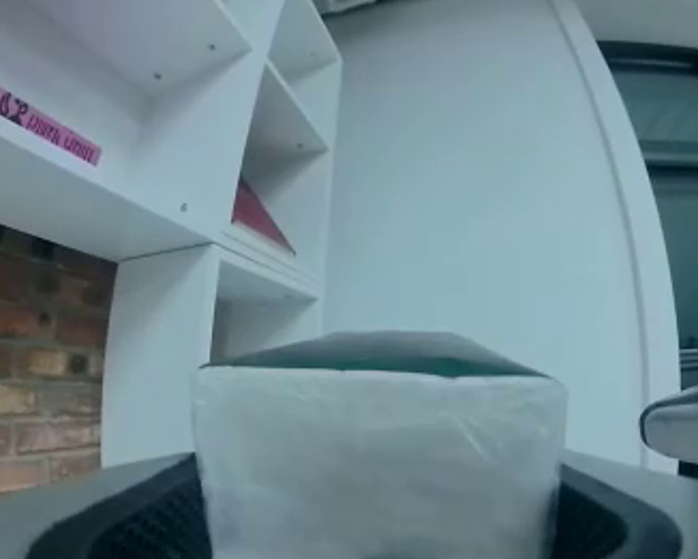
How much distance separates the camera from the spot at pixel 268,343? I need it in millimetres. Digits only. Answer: 636
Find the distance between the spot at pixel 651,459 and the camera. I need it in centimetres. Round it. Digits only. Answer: 55
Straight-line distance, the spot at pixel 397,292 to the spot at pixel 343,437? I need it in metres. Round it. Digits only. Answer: 0.86
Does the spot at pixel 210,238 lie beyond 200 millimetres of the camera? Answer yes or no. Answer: yes
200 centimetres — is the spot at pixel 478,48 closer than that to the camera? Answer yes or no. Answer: yes
